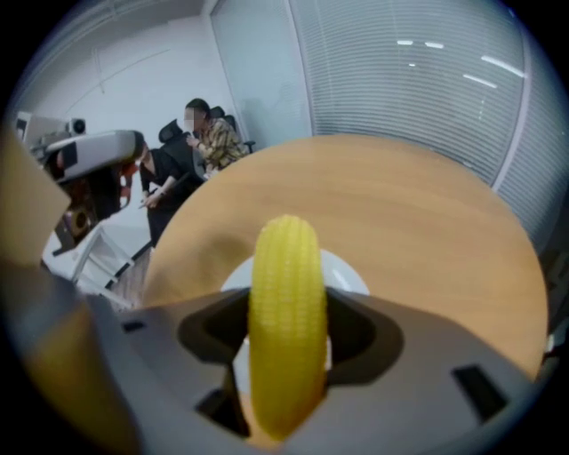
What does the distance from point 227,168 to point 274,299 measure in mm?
525

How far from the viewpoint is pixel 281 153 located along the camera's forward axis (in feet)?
1.54

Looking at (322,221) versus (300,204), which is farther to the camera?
(300,204)

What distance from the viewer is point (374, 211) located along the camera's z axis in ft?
0.61

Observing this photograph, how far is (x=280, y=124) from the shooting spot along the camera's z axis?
997 mm

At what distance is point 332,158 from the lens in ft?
1.16

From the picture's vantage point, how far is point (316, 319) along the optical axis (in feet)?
0.23

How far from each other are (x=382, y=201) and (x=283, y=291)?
21.9 centimetres

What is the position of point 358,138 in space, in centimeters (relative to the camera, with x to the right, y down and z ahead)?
(32.5, -39.0, 50.1)

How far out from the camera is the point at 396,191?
0.683 feet

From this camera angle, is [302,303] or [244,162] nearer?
[302,303]

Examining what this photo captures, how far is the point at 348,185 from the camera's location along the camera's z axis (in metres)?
0.24

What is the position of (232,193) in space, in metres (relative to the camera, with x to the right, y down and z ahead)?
(-0.131, -0.076, 0.306)

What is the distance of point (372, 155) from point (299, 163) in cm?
22.7

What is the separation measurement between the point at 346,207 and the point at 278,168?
0.24 meters

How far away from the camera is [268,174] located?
343 millimetres

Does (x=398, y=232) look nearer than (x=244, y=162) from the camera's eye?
Yes

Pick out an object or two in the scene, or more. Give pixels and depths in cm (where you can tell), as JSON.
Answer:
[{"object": "corn cob", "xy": [285, 311], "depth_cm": 6.9}, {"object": "plate", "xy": [348, 272]}]
